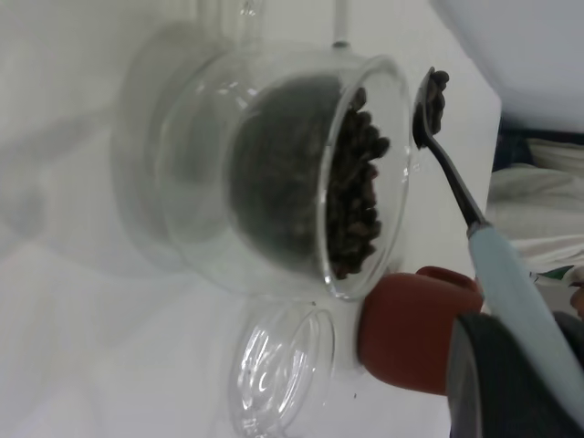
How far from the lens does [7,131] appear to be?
0.531 feet

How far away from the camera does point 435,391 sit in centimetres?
43.2

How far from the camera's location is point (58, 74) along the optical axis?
0.17m

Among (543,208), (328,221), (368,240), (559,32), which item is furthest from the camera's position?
(543,208)

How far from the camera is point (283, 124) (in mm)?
192

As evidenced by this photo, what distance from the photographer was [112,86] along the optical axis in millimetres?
193

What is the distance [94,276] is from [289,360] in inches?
6.95

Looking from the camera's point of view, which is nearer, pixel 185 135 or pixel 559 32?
pixel 185 135

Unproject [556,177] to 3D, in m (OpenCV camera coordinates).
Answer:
(0.504, -0.094, 1.103)

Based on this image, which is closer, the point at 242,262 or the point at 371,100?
the point at 371,100

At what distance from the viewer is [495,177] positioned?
1133mm

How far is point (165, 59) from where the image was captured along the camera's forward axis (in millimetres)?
212

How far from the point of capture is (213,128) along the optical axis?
24.2cm

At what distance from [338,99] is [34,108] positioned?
0.09 m

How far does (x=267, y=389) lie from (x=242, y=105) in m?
0.17

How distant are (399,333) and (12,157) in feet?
1.06

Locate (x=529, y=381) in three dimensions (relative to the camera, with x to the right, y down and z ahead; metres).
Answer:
(0.037, 0.025, 0.091)

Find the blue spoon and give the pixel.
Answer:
(510, 274)
